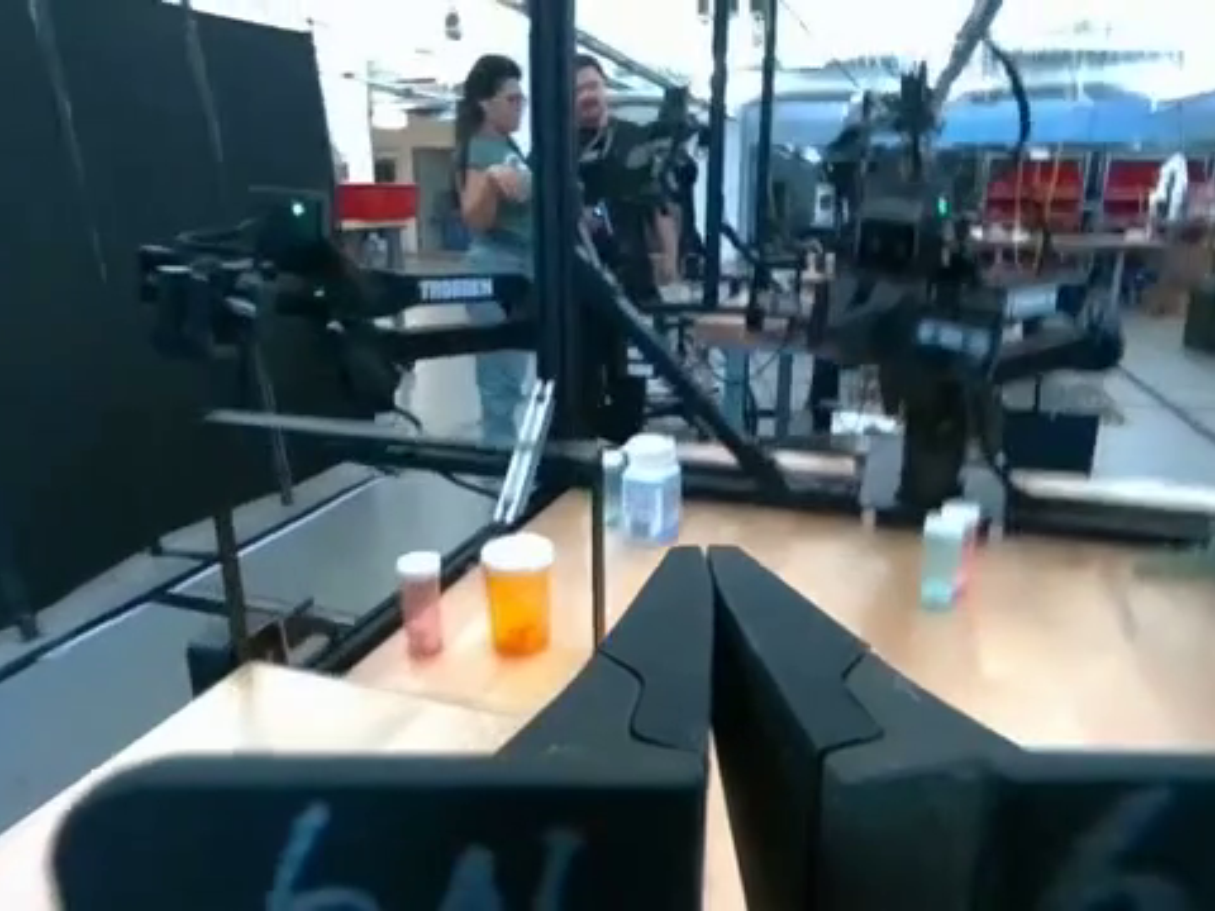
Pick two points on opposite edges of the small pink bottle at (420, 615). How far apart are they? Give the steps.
True size ≈ 6.7 cm
Edge pixels: (417, 552), (423, 655)
Apparent size = √((423 - 417)² + (655 - 552)²) = 103 px
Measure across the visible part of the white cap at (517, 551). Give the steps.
True size ≈ 4.5 cm
Edge pixels: (482, 551), (553, 551)
Apparent size = 553 - 482 = 71 px
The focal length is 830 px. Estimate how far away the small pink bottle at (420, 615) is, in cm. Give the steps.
Depth = focal length · true size / apparent size = 830 · 6.7 / 103 = 54.0 cm
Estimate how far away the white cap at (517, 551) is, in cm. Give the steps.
Depth = focal length · true size / apparent size = 830 · 4.5 / 71 = 52.6 cm
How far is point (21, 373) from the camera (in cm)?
208.5
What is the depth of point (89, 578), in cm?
231.4
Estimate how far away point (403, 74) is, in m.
3.040
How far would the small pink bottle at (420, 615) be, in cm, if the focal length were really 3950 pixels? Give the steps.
Depth = focal length · true size / apparent size = 3950 · 6.7 / 103 = 256.9 cm
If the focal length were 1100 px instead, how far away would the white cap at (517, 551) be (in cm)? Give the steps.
Depth = focal length · true size / apparent size = 1100 · 4.5 / 71 = 69.7 cm
